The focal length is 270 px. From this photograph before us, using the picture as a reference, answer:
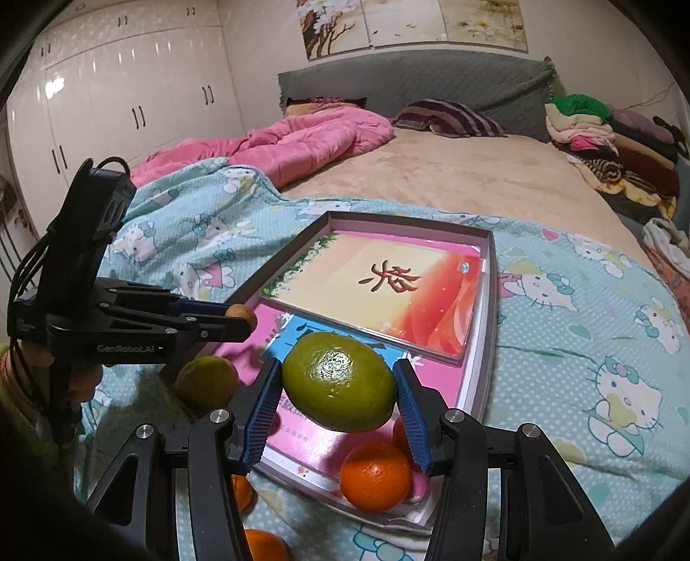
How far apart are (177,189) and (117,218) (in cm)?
39.2

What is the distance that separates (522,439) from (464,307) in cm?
17.1

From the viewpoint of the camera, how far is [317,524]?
0.105m

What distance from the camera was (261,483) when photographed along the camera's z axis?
0.405 ft

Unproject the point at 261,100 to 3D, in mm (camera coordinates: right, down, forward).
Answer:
(-805, -1987, 2096)

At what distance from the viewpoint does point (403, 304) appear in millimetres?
232

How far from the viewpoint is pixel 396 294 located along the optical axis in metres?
0.242

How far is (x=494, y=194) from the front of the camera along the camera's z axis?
0.438m

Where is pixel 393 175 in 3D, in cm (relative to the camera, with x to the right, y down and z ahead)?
(12.3, -28.0, 57.2)

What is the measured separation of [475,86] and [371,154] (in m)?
1.243

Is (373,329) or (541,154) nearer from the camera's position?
(373,329)

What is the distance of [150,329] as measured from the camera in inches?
4.60

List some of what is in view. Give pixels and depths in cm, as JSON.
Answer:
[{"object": "large green citrus fruit", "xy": [339, 382], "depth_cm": 9.9}]

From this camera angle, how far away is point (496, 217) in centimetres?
32.3

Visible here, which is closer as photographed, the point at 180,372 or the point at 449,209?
the point at 180,372

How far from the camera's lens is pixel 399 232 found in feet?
1.090

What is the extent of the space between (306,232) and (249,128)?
283.6 cm
